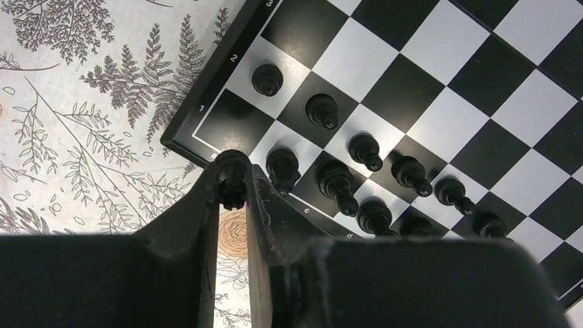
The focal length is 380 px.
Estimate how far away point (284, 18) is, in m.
0.182
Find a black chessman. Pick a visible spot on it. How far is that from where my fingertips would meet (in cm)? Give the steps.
Where the fingertips would meet: at (234, 170), depth ≈ 14.9 cm
Black chessman: at (407, 169), depth ≈ 20.1 cm
Ahead = object depth − fingertip depth = 20.1 − 14.9 = 5.2 cm
Right of the fingertips ≈ 9.3 cm
Down from the fingertips ≈ 0.6 cm
Total distance = √(ahead² + right² + down²) = √(5.2² + 9.3² + 0.6²) = 10.7 cm
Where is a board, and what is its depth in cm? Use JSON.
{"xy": [420, 15], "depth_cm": 18.0}
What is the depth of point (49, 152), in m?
0.226
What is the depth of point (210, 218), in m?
0.092
